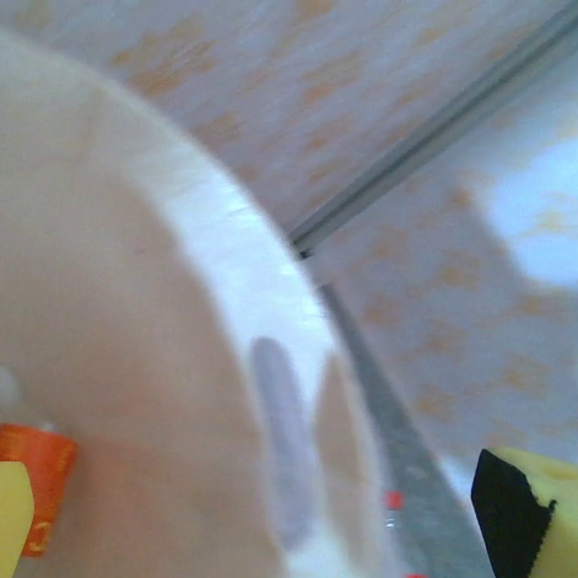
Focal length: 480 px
Right or left: which direction should I push the bin located at 47,232 to widen its gap from the photo's centre line?
=> left
In a horizontally flipped, selfie-style version of this photo, is the bin located at 47,232 on the right or left?
=> right
